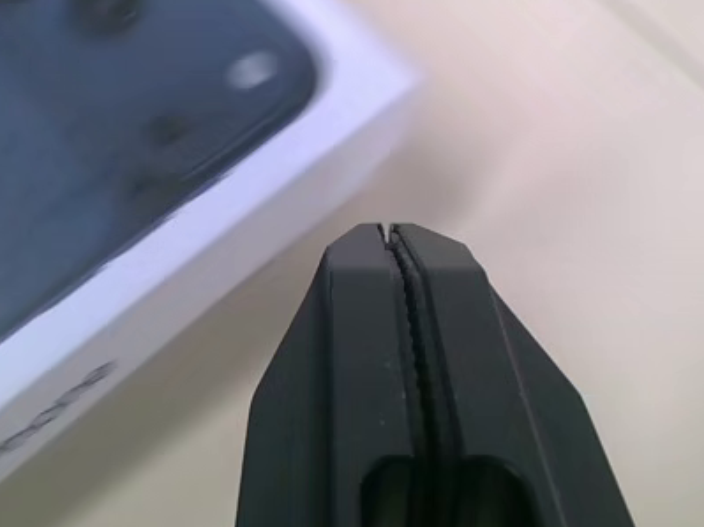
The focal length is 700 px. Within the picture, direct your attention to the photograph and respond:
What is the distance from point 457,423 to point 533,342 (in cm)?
1.3

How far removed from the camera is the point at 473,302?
7.2cm

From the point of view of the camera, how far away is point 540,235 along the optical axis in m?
0.16

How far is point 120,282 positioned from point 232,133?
31mm

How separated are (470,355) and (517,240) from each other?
9.6cm

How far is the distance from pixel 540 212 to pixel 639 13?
7.6 cm

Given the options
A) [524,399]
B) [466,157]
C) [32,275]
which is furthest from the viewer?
[466,157]

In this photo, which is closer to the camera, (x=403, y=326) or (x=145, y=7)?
(x=403, y=326)

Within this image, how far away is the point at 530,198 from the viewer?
6.45 inches

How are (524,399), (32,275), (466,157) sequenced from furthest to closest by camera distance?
(466,157)
(32,275)
(524,399)

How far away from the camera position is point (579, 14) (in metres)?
0.19

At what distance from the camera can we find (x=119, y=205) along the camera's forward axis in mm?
111

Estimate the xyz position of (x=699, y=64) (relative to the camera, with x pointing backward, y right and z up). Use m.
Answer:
(-0.190, 0.096, 0.055)

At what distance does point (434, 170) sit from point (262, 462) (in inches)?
4.23

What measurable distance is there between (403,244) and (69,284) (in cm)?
5.4

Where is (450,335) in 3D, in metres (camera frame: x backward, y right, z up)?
(-0.069, 0.010, -0.007)

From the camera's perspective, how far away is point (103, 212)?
110 mm

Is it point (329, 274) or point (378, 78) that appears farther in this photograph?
point (378, 78)

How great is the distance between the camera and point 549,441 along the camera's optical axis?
0.06 meters

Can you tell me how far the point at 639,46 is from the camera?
0.620 feet

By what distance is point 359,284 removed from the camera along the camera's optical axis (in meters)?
0.07

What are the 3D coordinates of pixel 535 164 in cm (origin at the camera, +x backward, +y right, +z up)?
(-16.8, 4.4, 2.4)

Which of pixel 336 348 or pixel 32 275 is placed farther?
pixel 32 275
